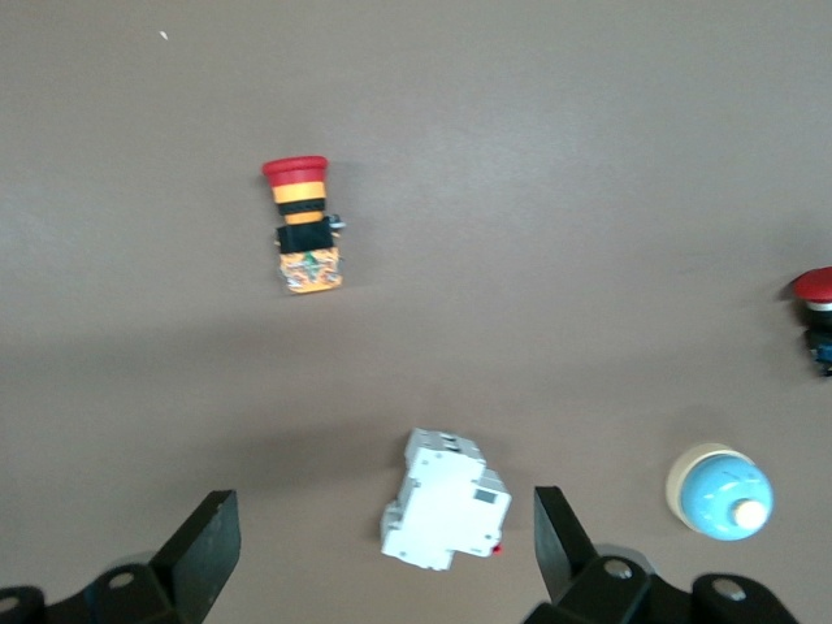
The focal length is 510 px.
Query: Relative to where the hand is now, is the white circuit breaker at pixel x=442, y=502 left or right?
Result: Right
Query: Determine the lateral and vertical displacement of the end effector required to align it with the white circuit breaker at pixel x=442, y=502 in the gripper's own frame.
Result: Right: 1.1 in, down: 2.9 in
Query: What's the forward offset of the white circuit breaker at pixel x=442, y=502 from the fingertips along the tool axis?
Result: 5.4 in
